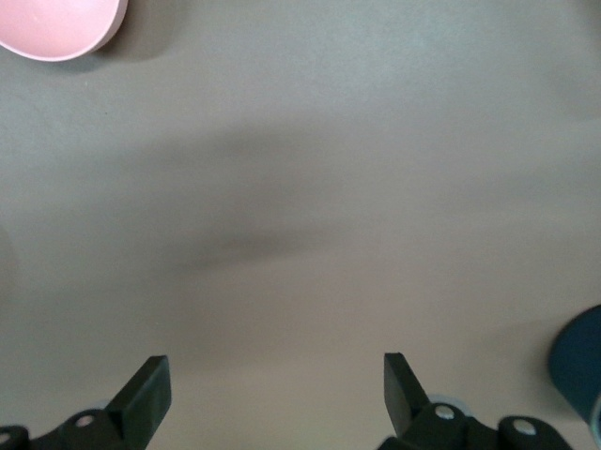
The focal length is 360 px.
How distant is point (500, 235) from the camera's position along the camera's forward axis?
1.300 ft

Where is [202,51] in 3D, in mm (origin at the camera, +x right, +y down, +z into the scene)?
(-94, -165, 339)

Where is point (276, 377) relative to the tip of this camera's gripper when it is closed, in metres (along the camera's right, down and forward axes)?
(-0.023, 0.134, 0.301)

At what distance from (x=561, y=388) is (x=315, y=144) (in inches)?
16.38

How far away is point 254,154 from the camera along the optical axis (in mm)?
370

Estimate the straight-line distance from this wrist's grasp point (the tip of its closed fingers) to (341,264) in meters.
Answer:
0.25

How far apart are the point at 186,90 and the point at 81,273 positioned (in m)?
0.25

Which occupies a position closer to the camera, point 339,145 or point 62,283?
point 339,145

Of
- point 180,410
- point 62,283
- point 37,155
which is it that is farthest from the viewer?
point 180,410

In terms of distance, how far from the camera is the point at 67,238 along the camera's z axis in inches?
15.93

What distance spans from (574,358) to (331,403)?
29.4 cm

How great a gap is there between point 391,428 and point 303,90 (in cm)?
44.9

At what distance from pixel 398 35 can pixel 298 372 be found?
1.301ft

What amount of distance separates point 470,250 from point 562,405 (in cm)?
27.5

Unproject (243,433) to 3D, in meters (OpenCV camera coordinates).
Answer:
(-0.082, 0.286, 0.498)

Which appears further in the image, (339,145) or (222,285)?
(222,285)

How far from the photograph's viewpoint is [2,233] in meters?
0.40

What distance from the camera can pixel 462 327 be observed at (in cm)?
43.7

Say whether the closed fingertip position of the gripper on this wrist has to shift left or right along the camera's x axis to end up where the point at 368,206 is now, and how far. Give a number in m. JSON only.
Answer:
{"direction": "right", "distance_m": 0.081}

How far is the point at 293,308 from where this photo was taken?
430 mm

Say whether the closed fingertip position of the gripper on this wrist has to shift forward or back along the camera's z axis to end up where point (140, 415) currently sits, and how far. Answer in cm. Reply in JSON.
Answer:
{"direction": "back", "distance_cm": 4.3}

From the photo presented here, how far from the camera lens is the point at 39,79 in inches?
13.76

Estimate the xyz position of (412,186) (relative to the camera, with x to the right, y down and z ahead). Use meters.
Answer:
(0.114, -0.042, 0.378)

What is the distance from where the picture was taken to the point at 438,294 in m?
0.42

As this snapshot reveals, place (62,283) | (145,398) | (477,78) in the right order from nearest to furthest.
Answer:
(145,398), (477,78), (62,283)

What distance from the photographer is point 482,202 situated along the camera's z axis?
383 millimetres
